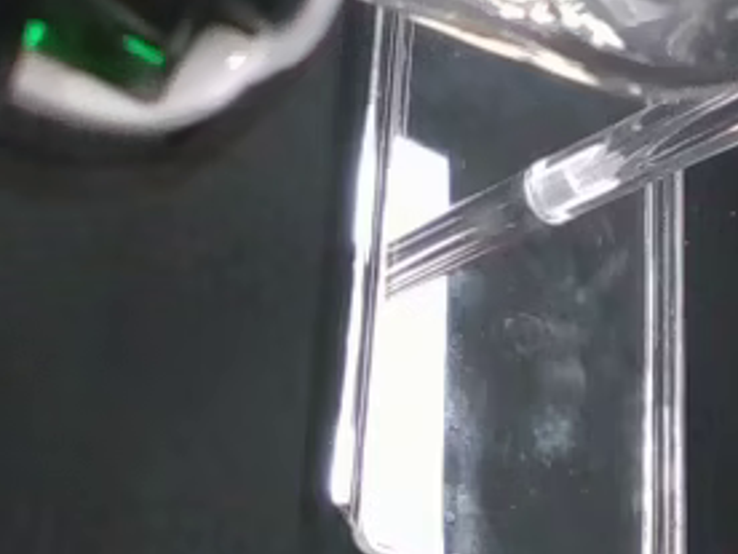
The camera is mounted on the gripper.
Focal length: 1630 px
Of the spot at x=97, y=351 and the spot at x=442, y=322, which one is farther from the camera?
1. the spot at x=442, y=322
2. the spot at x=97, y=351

1

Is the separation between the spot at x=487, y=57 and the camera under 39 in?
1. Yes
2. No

1

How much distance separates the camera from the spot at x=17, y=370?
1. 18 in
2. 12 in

2

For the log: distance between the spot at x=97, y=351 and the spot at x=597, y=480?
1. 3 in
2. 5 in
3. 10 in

2

